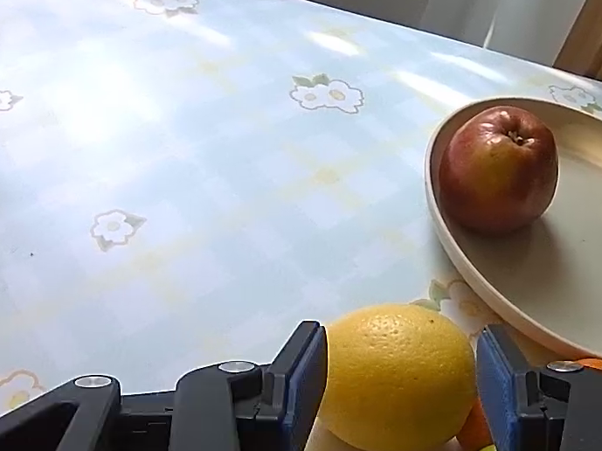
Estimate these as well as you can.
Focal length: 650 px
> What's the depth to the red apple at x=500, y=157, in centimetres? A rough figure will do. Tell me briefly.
Measured from the camera, the red apple at x=500, y=157 is 31 centimetres away.
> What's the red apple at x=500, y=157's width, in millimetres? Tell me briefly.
Measured across, the red apple at x=500, y=157 comes to 59 millimetres.
